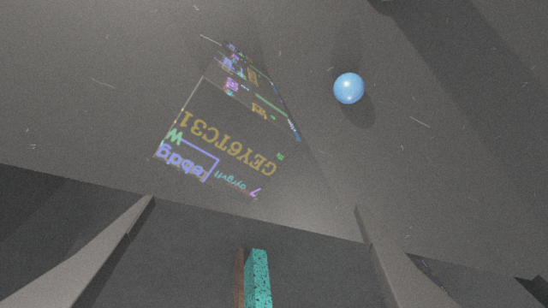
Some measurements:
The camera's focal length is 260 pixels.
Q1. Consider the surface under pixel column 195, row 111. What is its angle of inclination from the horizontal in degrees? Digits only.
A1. 0

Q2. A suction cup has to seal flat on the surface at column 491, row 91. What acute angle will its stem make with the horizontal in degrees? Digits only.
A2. 90

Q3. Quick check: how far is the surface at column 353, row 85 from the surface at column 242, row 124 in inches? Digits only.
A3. 10

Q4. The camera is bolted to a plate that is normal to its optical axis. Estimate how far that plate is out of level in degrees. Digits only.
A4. 28

